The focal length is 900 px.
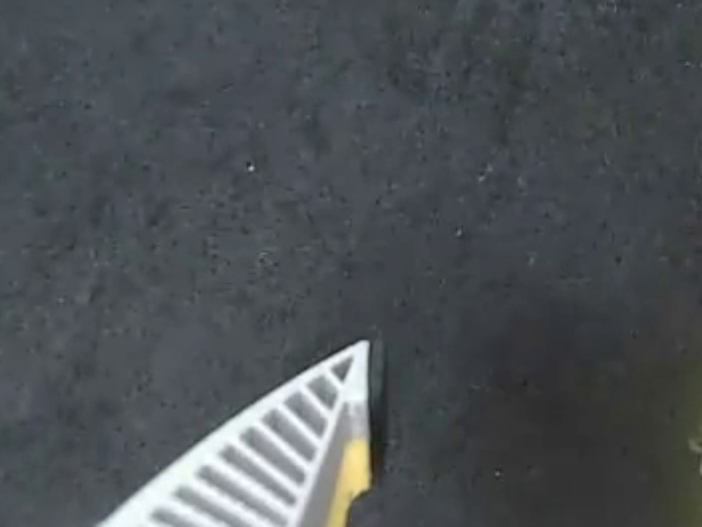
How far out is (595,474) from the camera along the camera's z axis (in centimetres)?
17.1

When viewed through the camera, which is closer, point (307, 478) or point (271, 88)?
point (307, 478)

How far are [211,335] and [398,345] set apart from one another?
0.114ft

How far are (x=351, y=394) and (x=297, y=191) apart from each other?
0.213 ft

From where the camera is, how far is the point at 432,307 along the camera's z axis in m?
0.172

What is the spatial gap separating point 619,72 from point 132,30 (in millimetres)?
95

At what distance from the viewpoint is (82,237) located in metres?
0.172

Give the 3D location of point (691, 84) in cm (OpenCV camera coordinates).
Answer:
(6.8, -3.6, 17.6)

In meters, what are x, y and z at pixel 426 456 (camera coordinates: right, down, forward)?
(0.014, 0.036, 0.171)

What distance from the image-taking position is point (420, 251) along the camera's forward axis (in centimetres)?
17.2

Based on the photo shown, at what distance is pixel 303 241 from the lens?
17.2 cm

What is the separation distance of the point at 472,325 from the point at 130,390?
0.211ft

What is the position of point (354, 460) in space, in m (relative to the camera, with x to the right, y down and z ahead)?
(0.001, 0.025, 0.115)

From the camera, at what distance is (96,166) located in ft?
0.568

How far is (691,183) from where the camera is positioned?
0.571 ft

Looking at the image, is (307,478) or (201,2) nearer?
(307,478)

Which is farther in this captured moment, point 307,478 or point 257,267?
point 257,267

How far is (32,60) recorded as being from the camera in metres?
0.175

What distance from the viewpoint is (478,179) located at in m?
0.174

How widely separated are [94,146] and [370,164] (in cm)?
5.2

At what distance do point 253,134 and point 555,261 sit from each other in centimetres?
6.3
